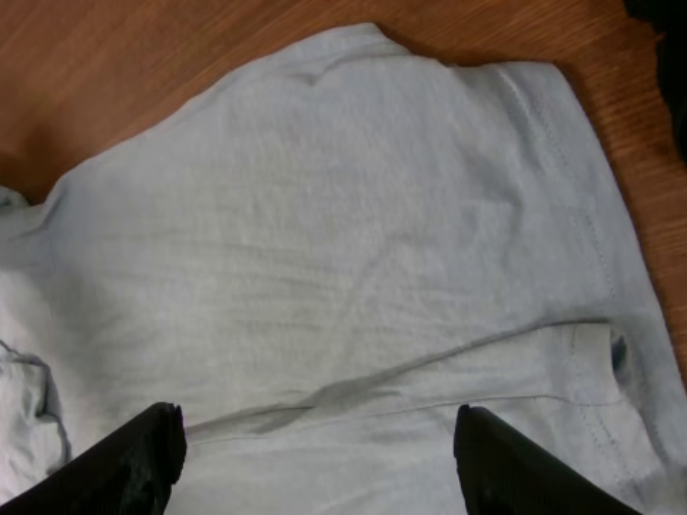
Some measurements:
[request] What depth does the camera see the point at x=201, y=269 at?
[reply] The point at x=201, y=269 is at a depth of 30cm.
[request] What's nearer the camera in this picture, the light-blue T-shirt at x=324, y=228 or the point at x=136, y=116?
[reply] Of the two, the light-blue T-shirt at x=324, y=228 and the point at x=136, y=116, the one nearest the camera is the light-blue T-shirt at x=324, y=228.
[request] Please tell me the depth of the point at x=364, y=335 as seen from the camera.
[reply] The z-distance from the camera to the point at x=364, y=335 is 26cm.
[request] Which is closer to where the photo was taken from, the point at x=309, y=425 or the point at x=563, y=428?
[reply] Of the point at x=309, y=425 and the point at x=563, y=428, nearest the camera position is the point at x=563, y=428.
